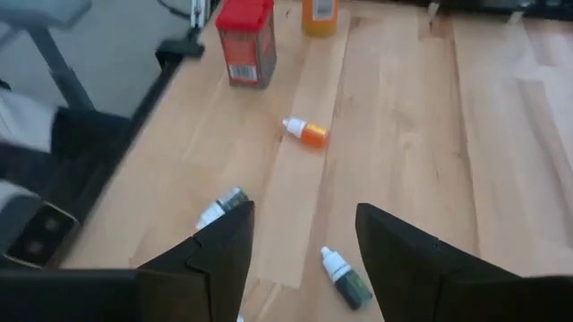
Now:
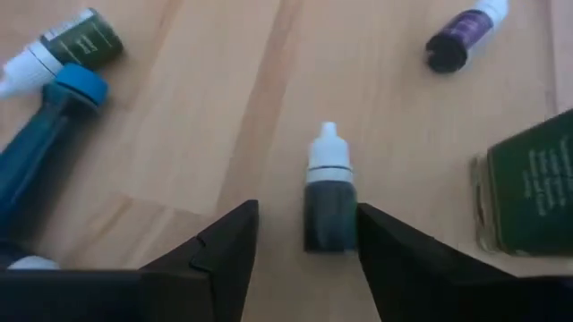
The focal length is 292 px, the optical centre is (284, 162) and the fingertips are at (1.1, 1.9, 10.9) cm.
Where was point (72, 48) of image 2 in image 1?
[231, 206]
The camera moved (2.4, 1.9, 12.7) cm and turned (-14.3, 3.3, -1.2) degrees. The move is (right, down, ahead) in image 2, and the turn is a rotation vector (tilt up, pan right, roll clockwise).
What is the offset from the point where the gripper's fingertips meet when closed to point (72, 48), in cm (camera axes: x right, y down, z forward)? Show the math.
In image 1: (231, 206)
Lens distortion: small
With the camera's turn undone = (231, 206) rotated by (14.3, -3.3, 1.2) degrees = (214, 131)
Disparity in x = 214 − 72 = 142 px
Pixels from centre = 214 − 284 = -70 px
Depth = (focal length × move right − pixels from centre × move ahead) ÷ disparity = (292 × 2.4 − (-70) × 12.7) ÷ 142 = (700.8 − (-889)) ÷ 142 = 1589.8 ÷ 142 = 11.2 cm
Right of the camera = (x − centre x) × depth ÷ focal length = (72 − 284) × 11.2 ÷ 292 = -8.1 cm
Down from the camera = (y − centre y) × depth ÷ focal length = (48 − 162) × 11.2 ÷ 292 = -4.4 cm
Offset = (right, down, depth) − fingertips = (-8.1, -4.4, 11.2) − (1.1, 1.9, 10.9) = (-9.2, -6.3, 0.3) cm
Would closing now pinch that exact spot? no
